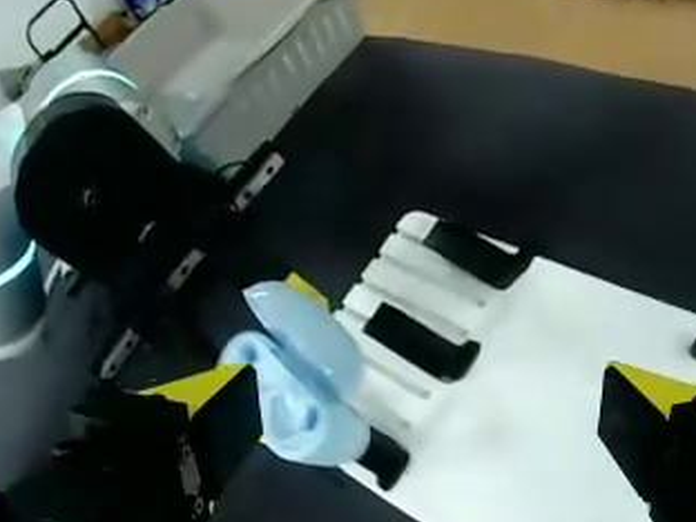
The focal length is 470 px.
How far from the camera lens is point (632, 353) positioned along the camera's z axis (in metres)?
0.20

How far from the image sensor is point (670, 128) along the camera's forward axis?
0.854 ft

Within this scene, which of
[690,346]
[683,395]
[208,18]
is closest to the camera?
[683,395]

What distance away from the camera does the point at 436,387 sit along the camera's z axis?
0.796ft

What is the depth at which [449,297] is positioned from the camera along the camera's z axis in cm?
26.5

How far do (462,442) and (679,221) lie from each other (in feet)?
0.59

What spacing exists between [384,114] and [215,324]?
0.21 metres

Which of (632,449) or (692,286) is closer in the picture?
(632,449)

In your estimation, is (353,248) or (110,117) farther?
(353,248)

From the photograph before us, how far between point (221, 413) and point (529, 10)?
191.1 cm

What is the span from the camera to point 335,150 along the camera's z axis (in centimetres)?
37.9

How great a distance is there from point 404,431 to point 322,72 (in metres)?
0.34

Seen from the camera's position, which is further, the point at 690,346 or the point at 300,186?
the point at 300,186

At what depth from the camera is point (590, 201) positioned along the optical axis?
0.26 metres

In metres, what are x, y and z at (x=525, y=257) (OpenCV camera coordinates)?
(0.087, -0.001, 0.223)

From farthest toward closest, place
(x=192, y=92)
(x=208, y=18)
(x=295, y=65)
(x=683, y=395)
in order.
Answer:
(x=208, y=18), (x=192, y=92), (x=295, y=65), (x=683, y=395)

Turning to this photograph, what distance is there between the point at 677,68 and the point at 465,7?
36.10 inches

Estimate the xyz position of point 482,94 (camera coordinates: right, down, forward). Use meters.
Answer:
(0.104, -0.132, 0.347)

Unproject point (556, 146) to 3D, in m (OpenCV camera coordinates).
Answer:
(0.141, -0.078, 0.293)

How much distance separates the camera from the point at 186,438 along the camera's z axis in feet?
0.27

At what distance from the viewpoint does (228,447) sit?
0.323 ft

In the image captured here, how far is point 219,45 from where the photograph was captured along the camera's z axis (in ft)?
1.97

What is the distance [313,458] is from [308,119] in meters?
0.34
